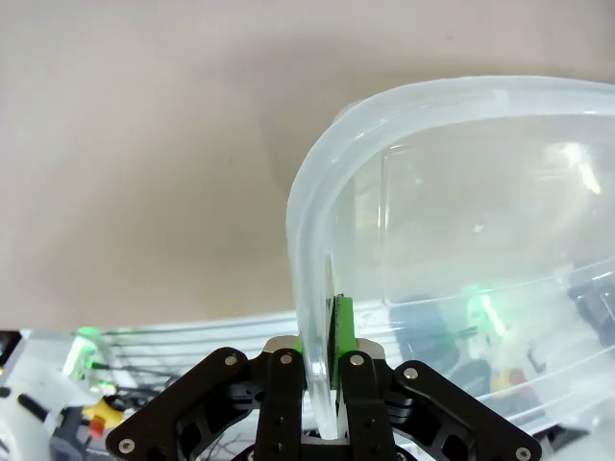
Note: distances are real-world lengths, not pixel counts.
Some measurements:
The distance separating the spot at (221, 117) and the spot at (201, 167) is roughly 40 millimetres.
The estimated depth of the spot at (58, 392) from the camera is 436 millimetres.
Of the spot at (456, 15) and the spot at (201, 167), nearest the camera position is the spot at (456, 15).
